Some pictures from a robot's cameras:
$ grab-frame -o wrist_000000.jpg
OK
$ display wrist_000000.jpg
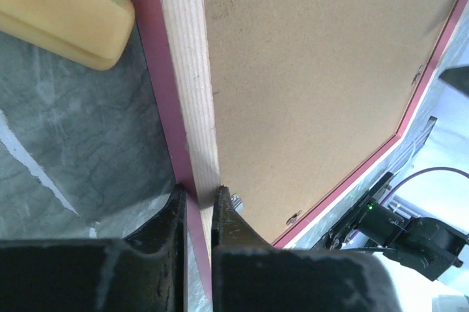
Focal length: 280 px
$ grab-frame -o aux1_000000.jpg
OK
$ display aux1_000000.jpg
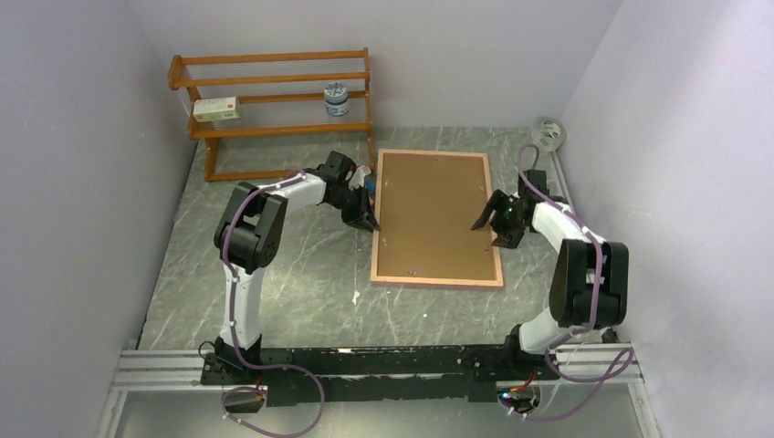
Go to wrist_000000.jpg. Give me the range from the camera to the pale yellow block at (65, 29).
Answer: 7.0 cm.
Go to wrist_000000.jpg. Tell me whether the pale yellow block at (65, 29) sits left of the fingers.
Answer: Yes.
